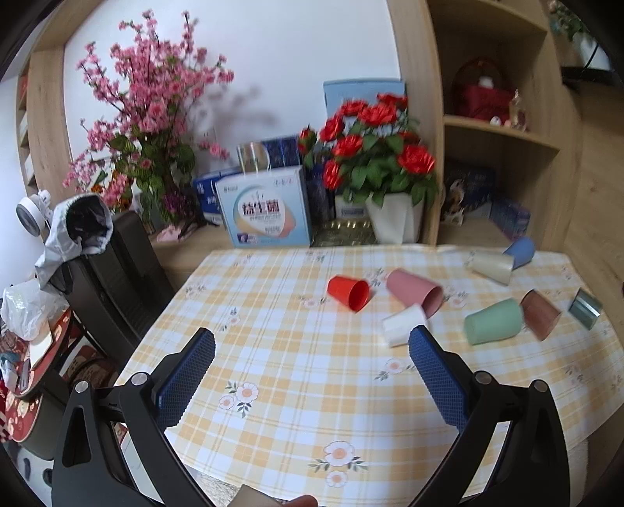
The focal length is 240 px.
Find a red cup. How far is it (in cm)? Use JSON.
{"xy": [349, 293], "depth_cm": 42.2}
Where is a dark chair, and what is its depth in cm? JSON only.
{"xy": [117, 273], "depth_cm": 56.1}
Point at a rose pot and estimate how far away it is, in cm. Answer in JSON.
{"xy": [394, 222], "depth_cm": 57.6}
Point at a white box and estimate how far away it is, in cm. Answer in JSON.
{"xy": [265, 213], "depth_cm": 71.0}
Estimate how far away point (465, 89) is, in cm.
48.8
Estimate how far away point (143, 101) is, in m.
0.538
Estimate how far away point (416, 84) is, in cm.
47.5
